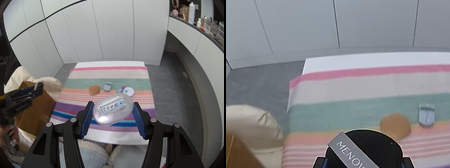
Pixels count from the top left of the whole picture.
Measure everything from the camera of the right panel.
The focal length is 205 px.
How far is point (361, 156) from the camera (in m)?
0.116
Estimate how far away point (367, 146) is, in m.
0.122
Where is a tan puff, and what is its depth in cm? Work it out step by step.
Position in the image: (395, 124)
Endpoints: (382, 117), (410, 134)
Size in pixels = √((410 − 382)² + (134 − 117)²) = 33 px
Real size ≈ 6.9 cm
Distance from the camera = focal length × real size ÷ size in pixels = 205 × 6.9 ÷ 33 = 42.9 cm
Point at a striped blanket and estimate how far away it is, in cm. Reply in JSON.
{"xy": [429, 87], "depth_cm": 51.4}
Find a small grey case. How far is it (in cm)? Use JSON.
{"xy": [426, 114], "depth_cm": 44.3}
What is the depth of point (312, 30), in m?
1.141
